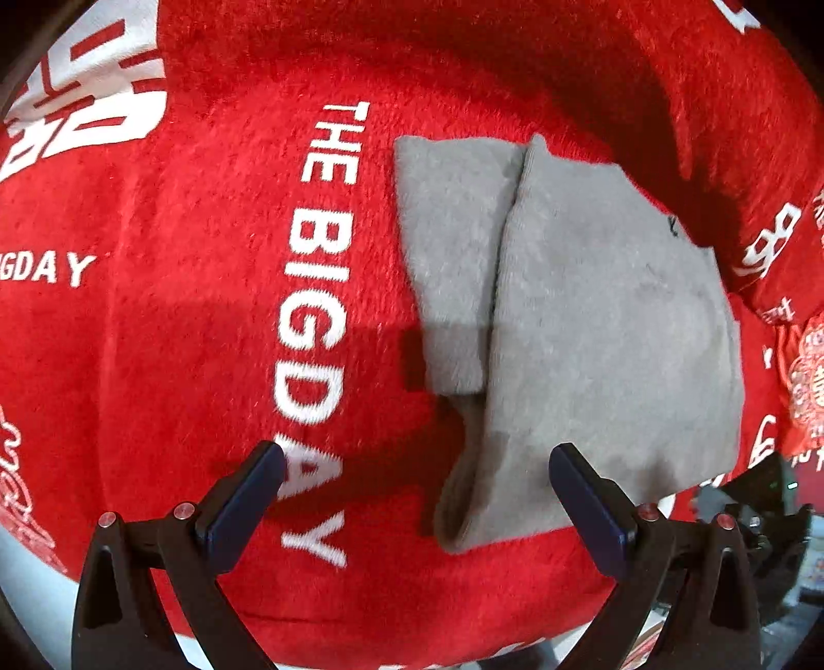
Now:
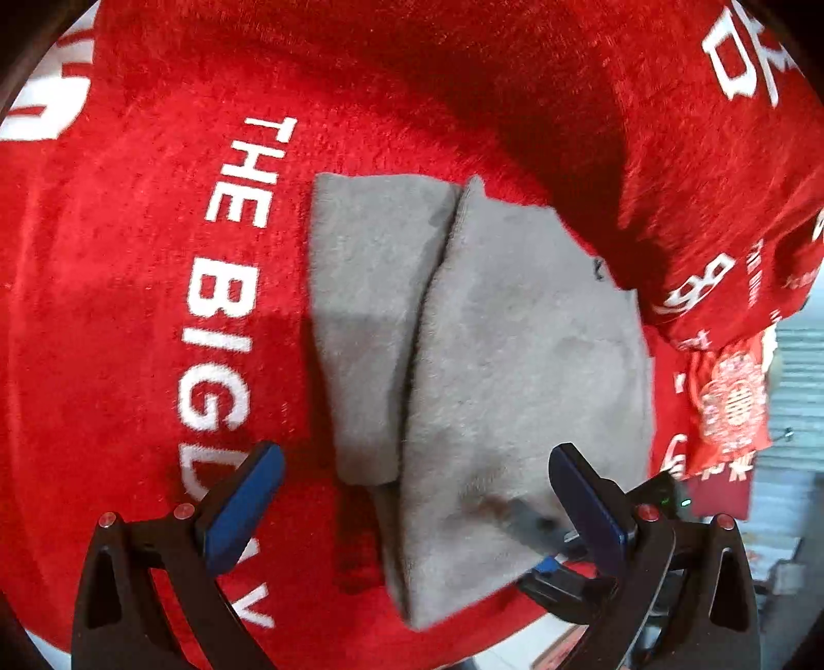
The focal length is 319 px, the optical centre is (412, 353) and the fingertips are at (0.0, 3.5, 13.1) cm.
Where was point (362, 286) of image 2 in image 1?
[446, 222]
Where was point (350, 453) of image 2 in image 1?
[440, 363]
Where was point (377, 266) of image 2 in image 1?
[458, 206]
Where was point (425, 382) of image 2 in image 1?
[509, 298]
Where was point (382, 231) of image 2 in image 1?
[459, 179]
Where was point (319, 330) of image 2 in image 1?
[410, 257]
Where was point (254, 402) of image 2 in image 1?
[351, 322]
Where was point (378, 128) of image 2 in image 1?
[443, 103]
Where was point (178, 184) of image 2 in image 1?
[273, 157]
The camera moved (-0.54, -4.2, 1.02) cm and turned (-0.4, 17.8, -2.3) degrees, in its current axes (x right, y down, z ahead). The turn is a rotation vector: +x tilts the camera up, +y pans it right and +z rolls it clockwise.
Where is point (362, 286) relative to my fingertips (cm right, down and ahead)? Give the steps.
Same point in image 1: (446, 222)
Lens distortion: too large to triangulate
Depth by eye ≈ 15.8 cm
Right of the camera = (x − centre x) × depth ÷ focal length = (362 − 412) × 15.8 ÷ 319 = -2.5 cm
Down from the camera = (y − centre y) × depth ÷ focal length = (286 − 353) × 15.8 ÷ 319 = -3.3 cm
From the fingertips = (right, down, depth) − fingertips = (-2.5, -3.3, 15.8) − (0.0, 3.5, 13.1) = (-2.5, -6.8, 2.7) cm
Between the fingers? no
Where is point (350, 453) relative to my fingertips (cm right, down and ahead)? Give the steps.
Same point in image 1: (440, 363)
Lens distortion: small
Without the rotation = (440, 363) rotated by (0.4, -17.8, 2.3) degrees = (339, 360)
Disparity in y = 360 − 453 = -93 px
Pixels from centre = 360 − 353 = 7 px
Depth = (focal length × move down − pixels from centre × move ahead) ÷ disparity = (319 × (-4.2) − 7 × 1.02) ÷ (-93) = (-1339.8 − 7.14) ÷ (-93) = -1346.94 ÷ (-93) = 14.5 cm
Right of the camera ≈ -3.0 cm
Down from the camera ≈ 4.8 cm
From the fingertips = (right, down, depth) − fingertips = (-3.0, 4.8, 14.5) − (0.0, 3.5, 13.1) = (-3.0, 1.3, 1.4) cm
Between the fingers? maybe
